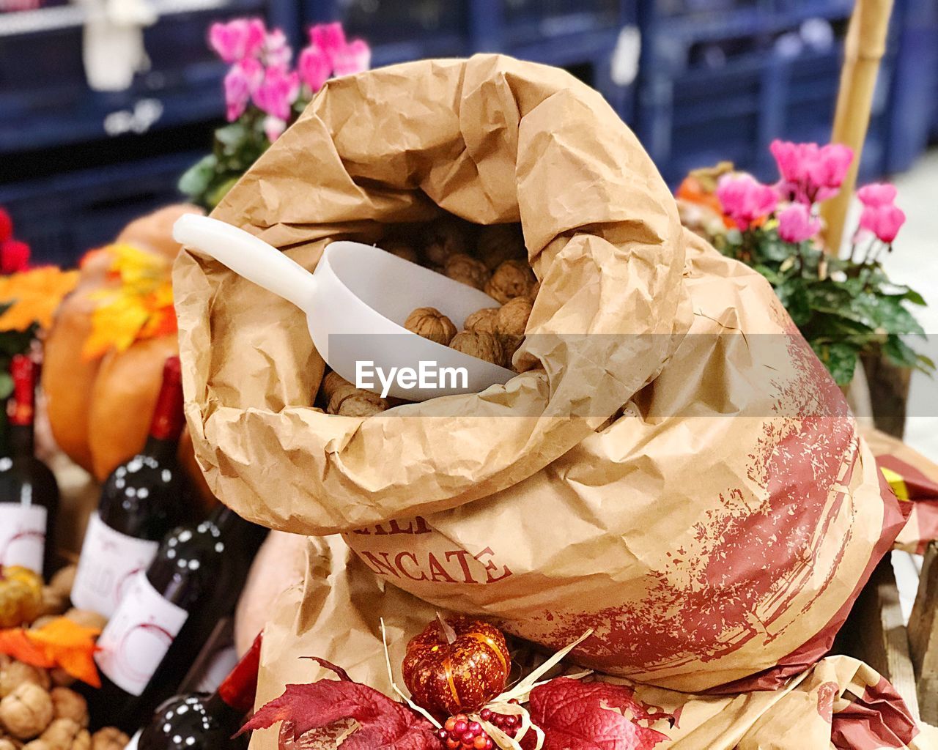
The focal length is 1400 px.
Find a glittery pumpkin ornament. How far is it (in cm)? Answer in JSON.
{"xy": [456, 666], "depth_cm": 86.8}
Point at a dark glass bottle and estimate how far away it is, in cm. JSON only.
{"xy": [135, 507], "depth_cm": 126.5}
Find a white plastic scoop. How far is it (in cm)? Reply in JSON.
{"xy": [358, 310], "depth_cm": 91.3}
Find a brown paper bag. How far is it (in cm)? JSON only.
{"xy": [539, 455], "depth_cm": 84.6}
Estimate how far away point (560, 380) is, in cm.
84.0
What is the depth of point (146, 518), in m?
1.268
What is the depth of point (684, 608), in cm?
89.1
